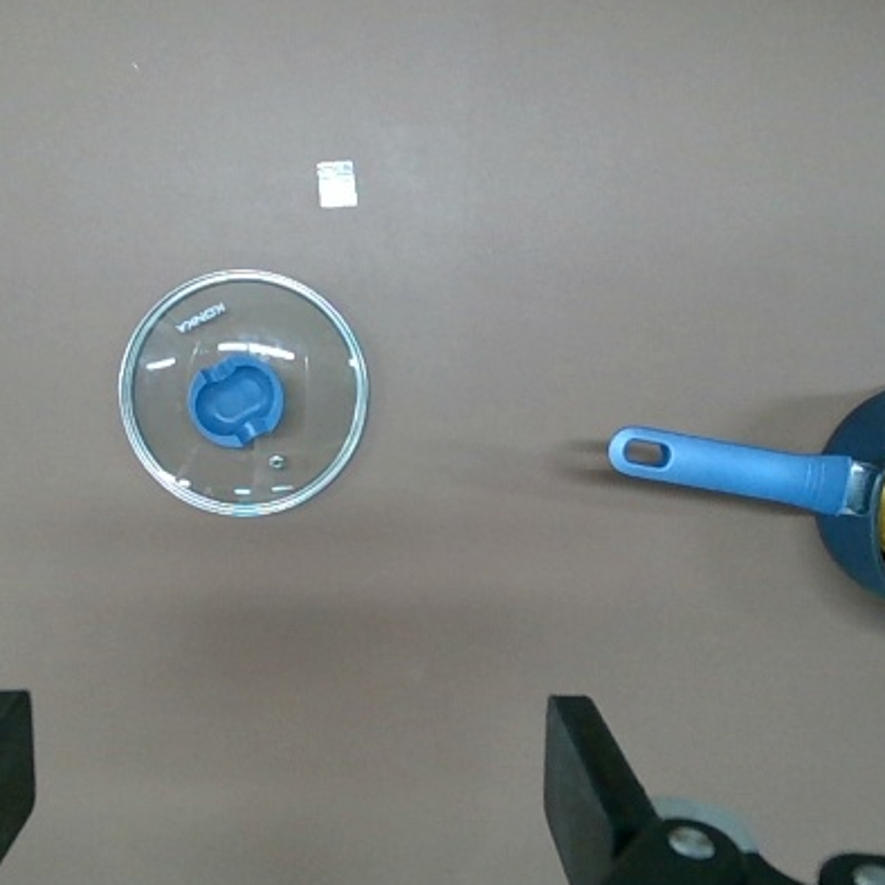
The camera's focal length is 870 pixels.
- Edge to edge, how wide is the blue knob? Give it in cm.
- around 6.2 cm
- From the camera, how far is the blue knob? Give it in cm.
- around 56.4 cm
- depth of the handle
Give it in cm.
- around 52.5 cm
